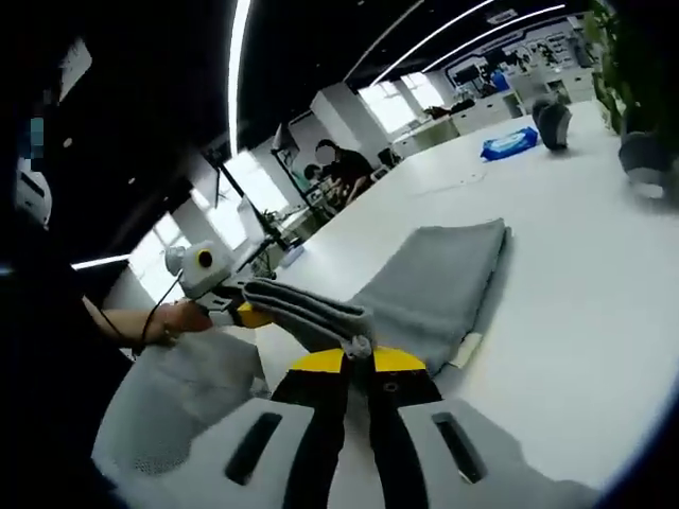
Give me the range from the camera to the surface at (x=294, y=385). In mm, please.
about 68mm
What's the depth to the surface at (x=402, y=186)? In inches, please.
about 31.7in
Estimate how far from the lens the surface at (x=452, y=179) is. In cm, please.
about 54.6cm
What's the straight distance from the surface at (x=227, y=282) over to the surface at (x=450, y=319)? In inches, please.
about 11.5in
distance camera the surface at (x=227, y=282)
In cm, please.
about 28.4cm
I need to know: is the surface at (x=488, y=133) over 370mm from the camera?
yes
